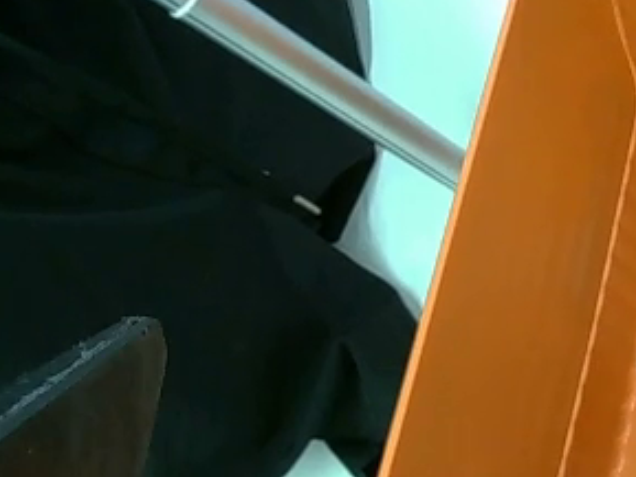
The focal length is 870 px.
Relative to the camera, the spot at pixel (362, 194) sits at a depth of 64.1 cm.
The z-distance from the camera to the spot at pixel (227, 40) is 38.9 cm.
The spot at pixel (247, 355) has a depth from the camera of 48.2 cm.
